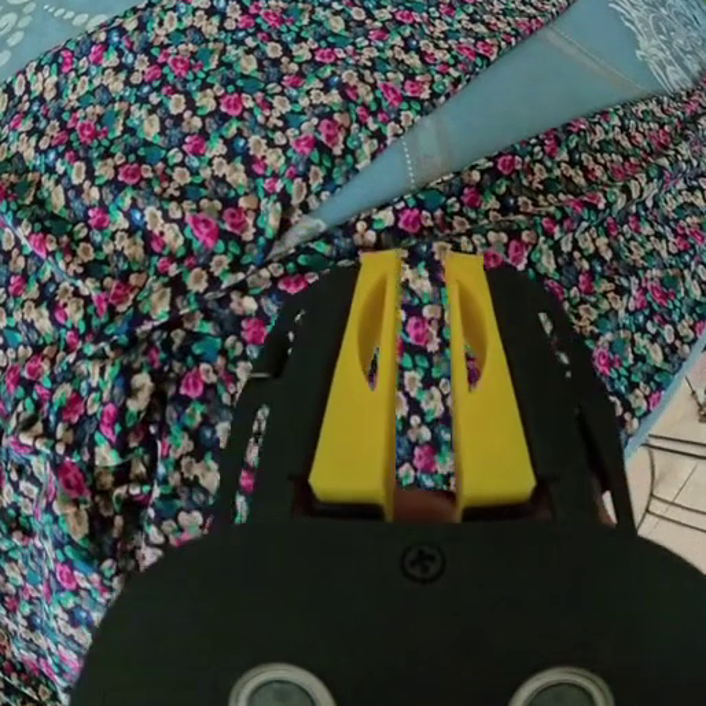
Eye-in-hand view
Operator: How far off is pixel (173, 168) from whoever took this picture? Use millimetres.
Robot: 241 millimetres
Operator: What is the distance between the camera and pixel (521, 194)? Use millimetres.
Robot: 270 millimetres
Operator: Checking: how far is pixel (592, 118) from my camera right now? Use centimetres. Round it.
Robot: 27 centimetres
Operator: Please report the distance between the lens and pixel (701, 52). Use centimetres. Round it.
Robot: 32 centimetres
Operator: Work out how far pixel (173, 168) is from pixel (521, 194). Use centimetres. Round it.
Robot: 27 centimetres
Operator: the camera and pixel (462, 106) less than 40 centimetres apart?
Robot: Yes
